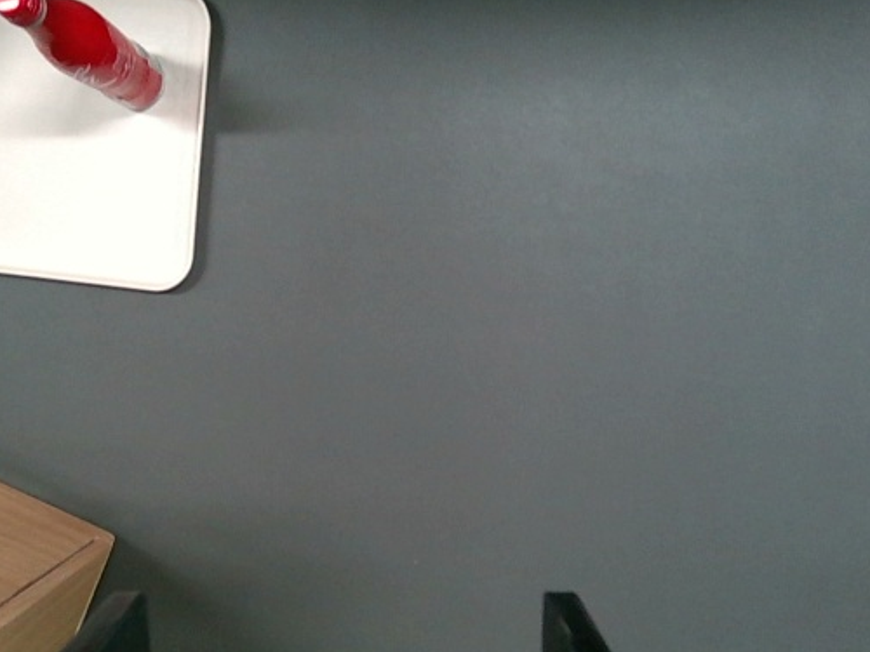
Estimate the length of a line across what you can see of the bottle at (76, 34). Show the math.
Real size ≈ 4.8 cm
Opposite edges: (54, 66), (94, 11)
Size in the image = √((94 − 54)² + (66 − 11)²) = 68 px
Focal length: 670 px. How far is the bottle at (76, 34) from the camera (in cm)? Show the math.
Distance = focal length × real size / size in the image = 670 × 4.8 / 68 = 47.3 cm
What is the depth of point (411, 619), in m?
0.64
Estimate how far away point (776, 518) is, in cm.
61.5
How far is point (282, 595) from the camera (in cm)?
64.5
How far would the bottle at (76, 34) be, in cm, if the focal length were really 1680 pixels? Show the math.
Distance = focal length × real size / size in the image = 1680 × 4.8 / 68 = 118.6 cm
